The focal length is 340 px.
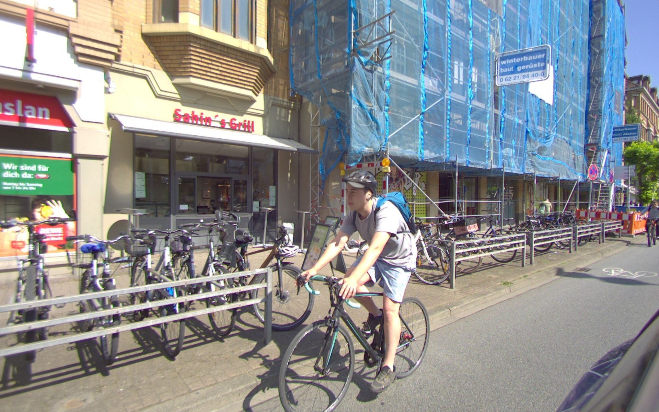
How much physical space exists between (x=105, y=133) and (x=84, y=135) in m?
1.73

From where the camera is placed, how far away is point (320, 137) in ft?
33.4

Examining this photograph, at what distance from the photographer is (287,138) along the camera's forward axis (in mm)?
10468

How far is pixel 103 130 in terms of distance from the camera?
623 cm

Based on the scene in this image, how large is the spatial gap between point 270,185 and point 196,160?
3434 millimetres

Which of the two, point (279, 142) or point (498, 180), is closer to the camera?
point (279, 142)

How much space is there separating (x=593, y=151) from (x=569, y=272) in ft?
66.6

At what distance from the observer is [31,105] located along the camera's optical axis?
19.0ft

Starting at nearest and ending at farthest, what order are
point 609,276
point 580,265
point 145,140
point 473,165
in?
1. point 609,276
2. point 580,265
3. point 145,140
4. point 473,165

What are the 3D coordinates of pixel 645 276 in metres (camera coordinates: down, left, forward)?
(1.53, -6.78, 7.21)

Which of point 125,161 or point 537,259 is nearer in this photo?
point 125,161

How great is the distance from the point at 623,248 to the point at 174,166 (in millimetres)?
14772

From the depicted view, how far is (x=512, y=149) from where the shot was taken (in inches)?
528

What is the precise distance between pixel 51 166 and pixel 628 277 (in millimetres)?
11502

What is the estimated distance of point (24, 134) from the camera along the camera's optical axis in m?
9.77

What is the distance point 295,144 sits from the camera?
32.2ft

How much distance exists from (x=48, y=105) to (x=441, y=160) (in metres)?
9.39

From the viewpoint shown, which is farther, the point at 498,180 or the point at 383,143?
the point at 498,180

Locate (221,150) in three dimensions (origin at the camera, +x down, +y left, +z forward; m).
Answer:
(-1.82, 3.78, 12.42)

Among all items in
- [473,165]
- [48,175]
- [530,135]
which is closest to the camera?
[48,175]

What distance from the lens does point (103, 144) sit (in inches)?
299

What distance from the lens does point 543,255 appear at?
9.28 metres

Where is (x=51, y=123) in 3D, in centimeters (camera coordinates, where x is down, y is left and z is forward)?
(-133, 480, 599)
